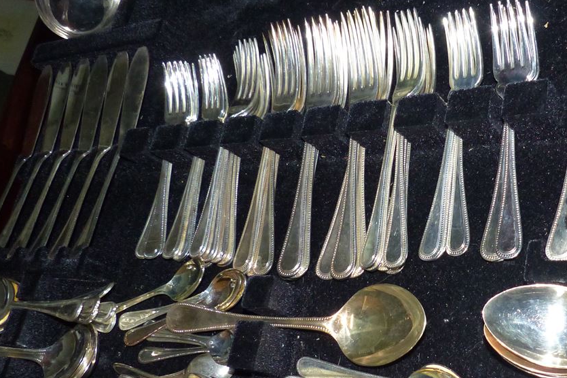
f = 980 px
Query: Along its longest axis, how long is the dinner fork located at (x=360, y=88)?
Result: 195 millimeters.
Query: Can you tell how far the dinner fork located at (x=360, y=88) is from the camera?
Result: 720 millimeters.
